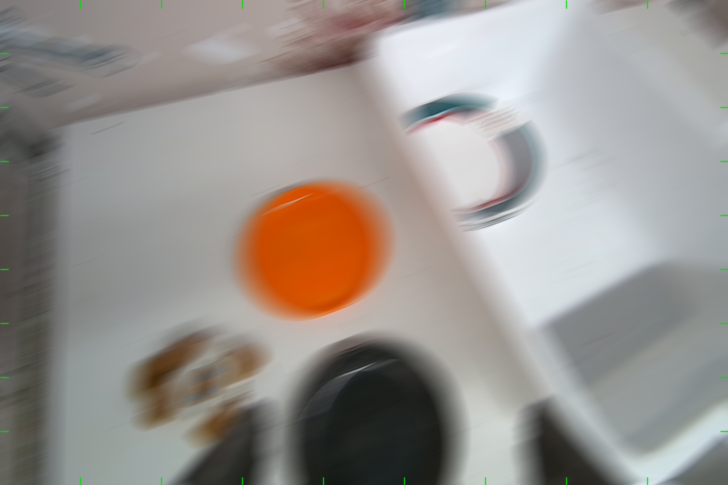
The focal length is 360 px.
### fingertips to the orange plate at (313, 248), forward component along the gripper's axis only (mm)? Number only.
297

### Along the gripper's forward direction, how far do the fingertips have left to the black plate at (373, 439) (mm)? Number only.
154

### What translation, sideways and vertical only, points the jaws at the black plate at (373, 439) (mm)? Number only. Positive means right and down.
[-18, +246]

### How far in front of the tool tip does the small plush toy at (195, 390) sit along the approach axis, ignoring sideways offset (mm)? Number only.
161

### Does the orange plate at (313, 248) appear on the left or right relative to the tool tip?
left

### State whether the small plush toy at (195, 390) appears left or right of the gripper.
left

